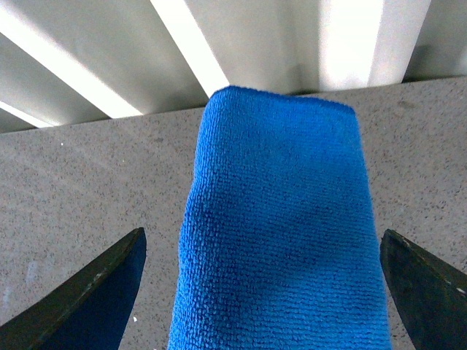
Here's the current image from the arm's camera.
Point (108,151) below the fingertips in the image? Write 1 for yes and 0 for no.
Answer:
0
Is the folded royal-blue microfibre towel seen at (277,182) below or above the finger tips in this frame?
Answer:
above
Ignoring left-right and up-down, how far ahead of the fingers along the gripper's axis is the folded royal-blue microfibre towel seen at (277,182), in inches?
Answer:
~2 in
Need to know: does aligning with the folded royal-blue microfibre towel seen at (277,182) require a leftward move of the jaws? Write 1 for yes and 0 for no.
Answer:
0
